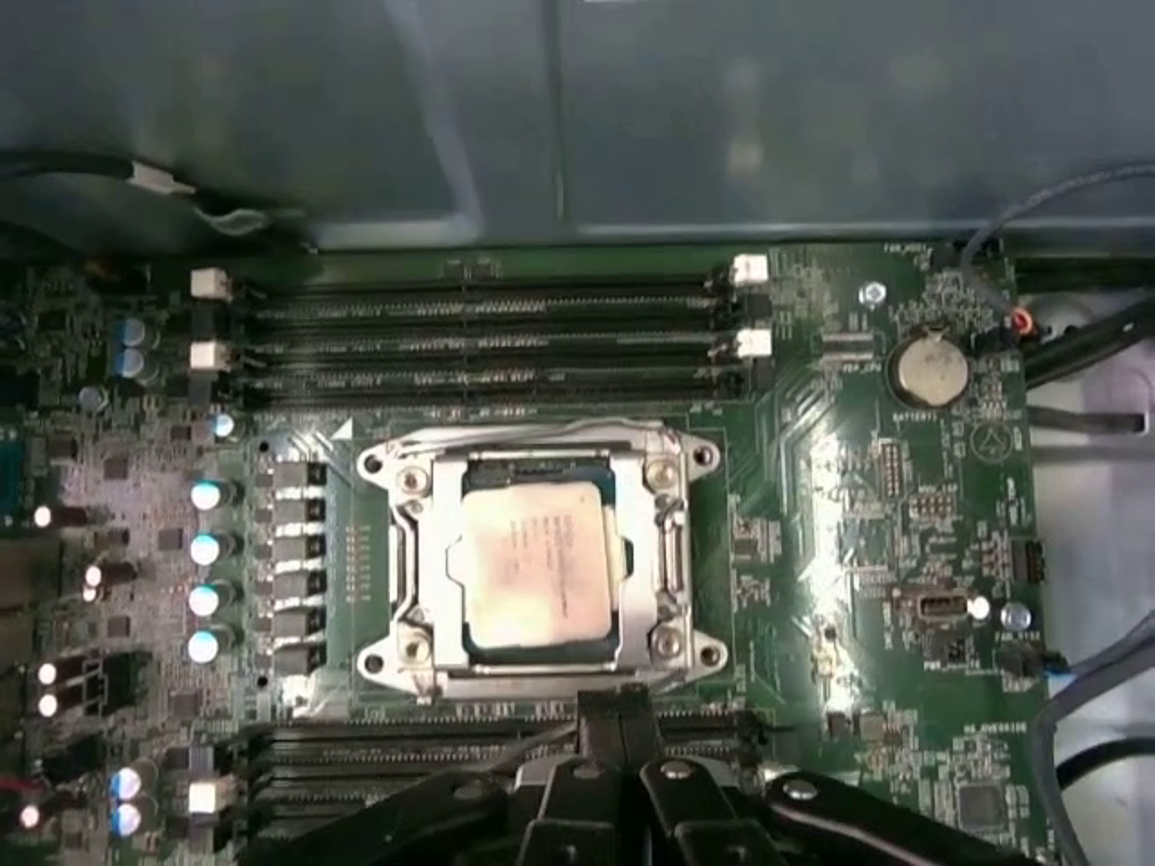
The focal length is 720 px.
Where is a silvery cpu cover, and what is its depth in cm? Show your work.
Position in the image: (672, 543)
Opposite edges: (532, 427), (542, 697)
Size in the image = √((542 - 532)² + (697 - 427)²) = 270 px
True size ≈ 7.5 cm
Distance from the camera = focal length × true size / size in the image = 720 × 7.5 / 270 = 20.0 cm
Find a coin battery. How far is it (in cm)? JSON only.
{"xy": [930, 367], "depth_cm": 20.2}
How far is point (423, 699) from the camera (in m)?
0.20
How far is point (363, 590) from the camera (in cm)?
20.1
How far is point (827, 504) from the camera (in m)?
0.20
